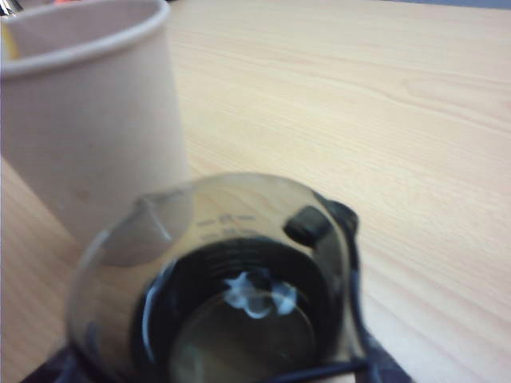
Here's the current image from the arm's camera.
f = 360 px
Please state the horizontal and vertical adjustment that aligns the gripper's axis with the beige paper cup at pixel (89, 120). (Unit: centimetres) 4.3 left, 4.3 up
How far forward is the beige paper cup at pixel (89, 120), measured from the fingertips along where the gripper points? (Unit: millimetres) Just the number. 40
